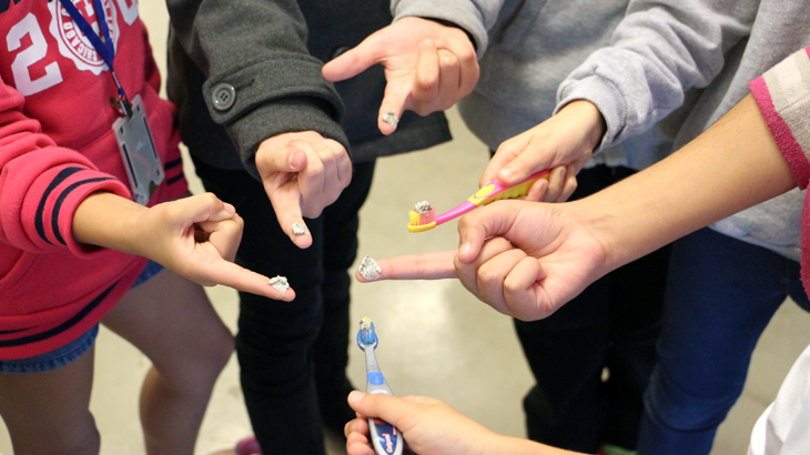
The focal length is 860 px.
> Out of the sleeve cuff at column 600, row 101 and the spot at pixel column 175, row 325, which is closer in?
The sleeve cuff at column 600, row 101.
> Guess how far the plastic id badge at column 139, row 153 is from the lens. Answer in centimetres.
75.6 centimeters.
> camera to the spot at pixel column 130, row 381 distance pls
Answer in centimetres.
93.7 centimeters.
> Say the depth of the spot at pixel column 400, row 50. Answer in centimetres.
75.2 centimeters.
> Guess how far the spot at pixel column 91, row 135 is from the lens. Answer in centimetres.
70.8 centimeters.
